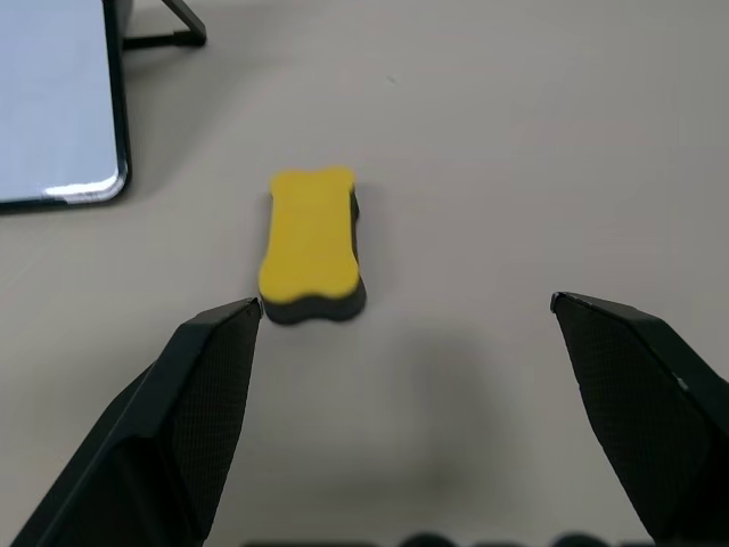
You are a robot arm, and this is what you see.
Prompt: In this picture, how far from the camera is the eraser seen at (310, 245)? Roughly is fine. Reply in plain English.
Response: Approximately 171 mm.

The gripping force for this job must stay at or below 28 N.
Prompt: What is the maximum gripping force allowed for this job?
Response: The maximum gripping force allowed is 28 N.

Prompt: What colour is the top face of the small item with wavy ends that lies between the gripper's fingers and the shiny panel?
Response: The top face is yellow.

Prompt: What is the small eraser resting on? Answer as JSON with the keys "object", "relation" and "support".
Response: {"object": "eraser", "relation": "on", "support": "flat pale surface"}

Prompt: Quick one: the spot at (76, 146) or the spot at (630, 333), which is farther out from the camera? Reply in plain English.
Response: Farther: the spot at (76, 146)

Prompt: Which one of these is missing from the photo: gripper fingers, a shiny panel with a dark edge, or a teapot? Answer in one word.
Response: Teapot

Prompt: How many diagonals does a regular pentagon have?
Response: A regular pentagon has five diagonals.

